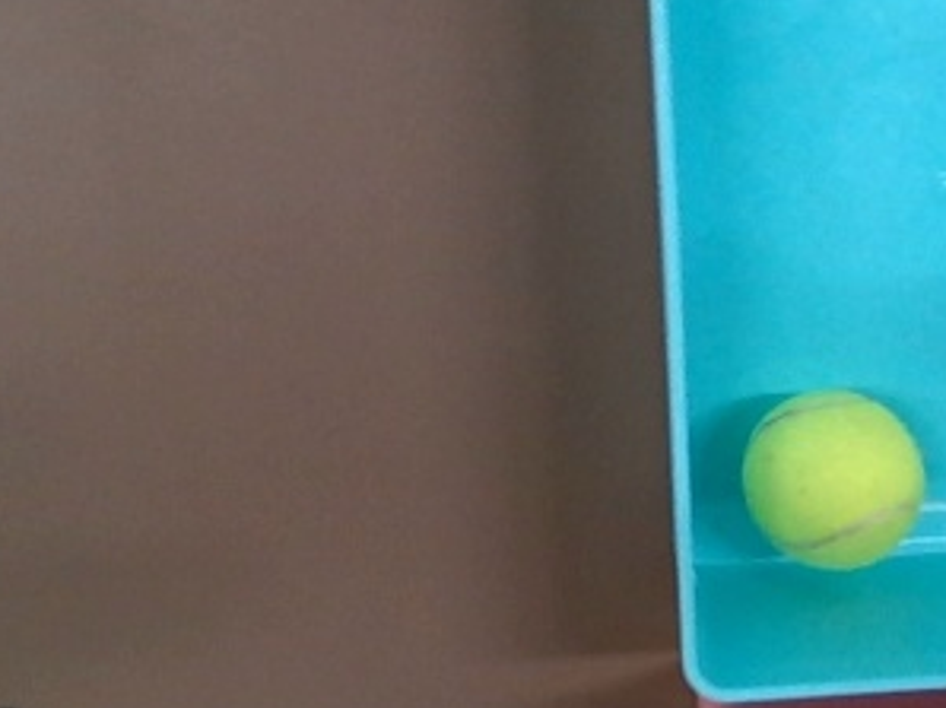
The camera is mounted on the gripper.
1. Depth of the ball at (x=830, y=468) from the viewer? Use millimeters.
Along the camera's viewing axis, the ball at (x=830, y=468) is 441 millimeters out.
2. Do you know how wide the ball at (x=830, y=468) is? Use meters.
The width of the ball at (x=830, y=468) is 0.064 meters.
